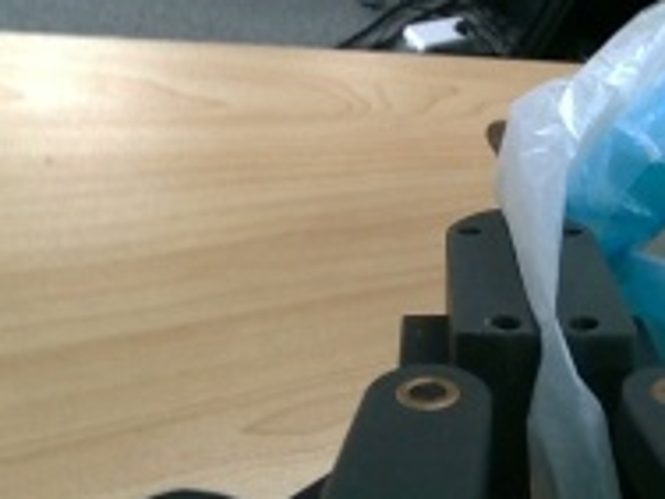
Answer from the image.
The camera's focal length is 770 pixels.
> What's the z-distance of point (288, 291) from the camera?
The camera is separated from point (288, 291) by 31.5 cm.
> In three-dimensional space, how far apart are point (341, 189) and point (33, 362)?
Between point (341, 189) and point (33, 362), the distance is 15.9 cm.
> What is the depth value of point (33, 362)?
From the look of it, point (33, 362) is 26.2 cm from the camera.
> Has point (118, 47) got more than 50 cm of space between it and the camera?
no
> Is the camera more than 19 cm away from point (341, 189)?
yes
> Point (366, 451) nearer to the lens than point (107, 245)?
yes
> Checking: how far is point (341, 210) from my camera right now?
The estimated depth of point (341, 210) from the camera is 35.8 cm.
